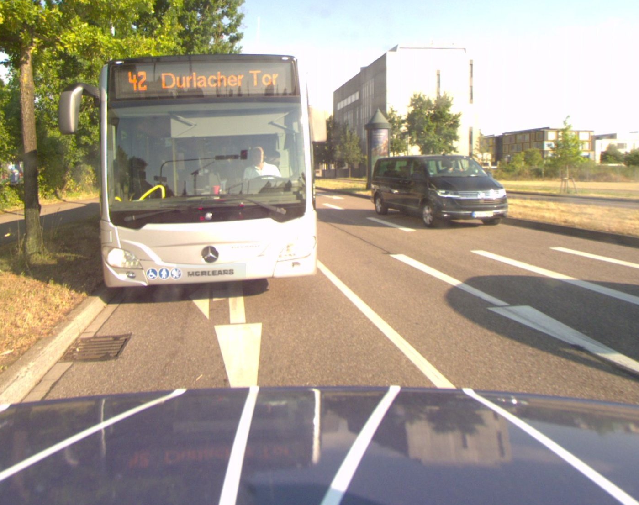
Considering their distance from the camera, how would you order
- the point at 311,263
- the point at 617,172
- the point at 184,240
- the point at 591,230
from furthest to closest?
1. the point at 617,172
2. the point at 591,230
3. the point at 311,263
4. the point at 184,240

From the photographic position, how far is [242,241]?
14.9ft

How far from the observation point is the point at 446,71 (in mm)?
77478

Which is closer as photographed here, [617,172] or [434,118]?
[434,118]

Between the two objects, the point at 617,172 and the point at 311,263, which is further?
the point at 617,172

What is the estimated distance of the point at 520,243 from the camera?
9.78 meters

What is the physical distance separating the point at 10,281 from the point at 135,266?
8.69ft

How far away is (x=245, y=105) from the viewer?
4417 mm

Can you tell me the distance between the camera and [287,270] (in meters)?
4.86

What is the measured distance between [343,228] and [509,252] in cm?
435

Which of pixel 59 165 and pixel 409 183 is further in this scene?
pixel 59 165

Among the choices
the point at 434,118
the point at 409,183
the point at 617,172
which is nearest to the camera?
the point at 409,183

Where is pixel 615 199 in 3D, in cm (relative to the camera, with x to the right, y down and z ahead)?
(1613, -319, 2585)

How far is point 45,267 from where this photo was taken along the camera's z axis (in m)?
5.95

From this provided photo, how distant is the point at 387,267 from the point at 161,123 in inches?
179

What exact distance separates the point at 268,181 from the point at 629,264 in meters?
6.30

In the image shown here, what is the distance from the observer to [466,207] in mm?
10837

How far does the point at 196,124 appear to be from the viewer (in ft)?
14.8

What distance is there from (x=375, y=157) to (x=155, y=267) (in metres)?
24.0

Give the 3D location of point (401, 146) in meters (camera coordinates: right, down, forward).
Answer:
(10.42, -13.99, 55.36)

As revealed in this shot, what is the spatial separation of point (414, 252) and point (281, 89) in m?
5.12

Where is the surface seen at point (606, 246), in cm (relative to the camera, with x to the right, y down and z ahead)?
(554, -22, 933)

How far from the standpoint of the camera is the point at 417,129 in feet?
153
